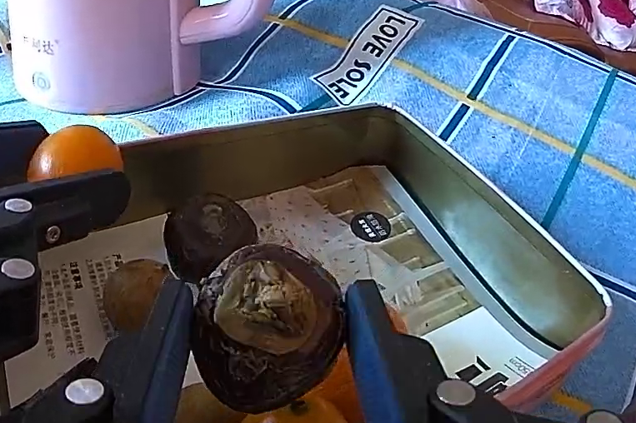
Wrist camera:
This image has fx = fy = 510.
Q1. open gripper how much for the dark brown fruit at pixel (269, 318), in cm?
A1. around 3.8 cm

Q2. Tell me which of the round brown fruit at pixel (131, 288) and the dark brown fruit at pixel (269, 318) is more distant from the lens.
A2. the round brown fruit

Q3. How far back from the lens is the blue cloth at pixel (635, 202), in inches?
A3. around 9.4 in

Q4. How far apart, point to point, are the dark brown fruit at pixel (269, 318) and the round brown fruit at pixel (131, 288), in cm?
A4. around 7.8 cm

